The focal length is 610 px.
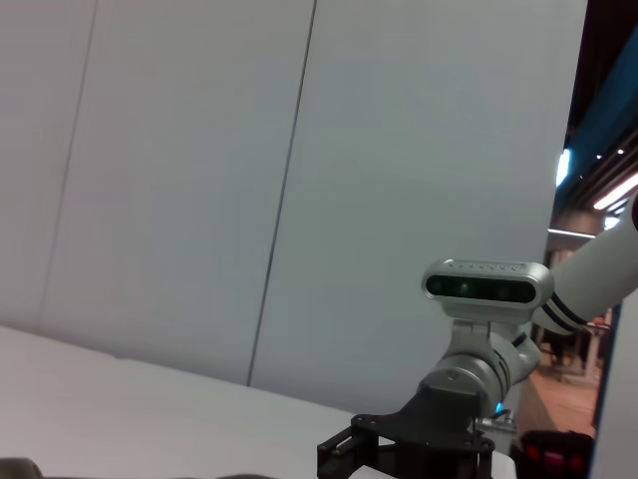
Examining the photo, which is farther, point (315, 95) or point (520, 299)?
point (315, 95)

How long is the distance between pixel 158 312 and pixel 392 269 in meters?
0.375

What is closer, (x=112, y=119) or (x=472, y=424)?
(x=472, y=424)

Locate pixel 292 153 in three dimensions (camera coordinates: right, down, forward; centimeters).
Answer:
(-2.9, -13.5, 90.8)

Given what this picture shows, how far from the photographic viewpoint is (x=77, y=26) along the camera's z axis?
0.995m

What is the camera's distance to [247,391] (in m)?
0.810

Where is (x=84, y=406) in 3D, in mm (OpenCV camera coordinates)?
(-235, 169, 633)

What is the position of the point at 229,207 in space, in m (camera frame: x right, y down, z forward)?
(-0.127, -0.056, 0.932)

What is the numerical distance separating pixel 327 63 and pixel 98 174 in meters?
0.407

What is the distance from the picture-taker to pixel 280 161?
91.2 cm

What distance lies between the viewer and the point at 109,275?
98.0 centimetres

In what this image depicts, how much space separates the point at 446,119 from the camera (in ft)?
2.805

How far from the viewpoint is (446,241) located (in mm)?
854

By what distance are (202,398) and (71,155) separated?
0.495 m

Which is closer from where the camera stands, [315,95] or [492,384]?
[492,384]

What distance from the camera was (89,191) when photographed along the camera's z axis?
3.244 ft

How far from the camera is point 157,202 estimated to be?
961 mm

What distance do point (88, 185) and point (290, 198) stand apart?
1.117 feet

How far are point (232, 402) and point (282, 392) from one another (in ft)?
0.561

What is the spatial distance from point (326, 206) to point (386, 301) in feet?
0.542

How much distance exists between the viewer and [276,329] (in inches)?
36.02
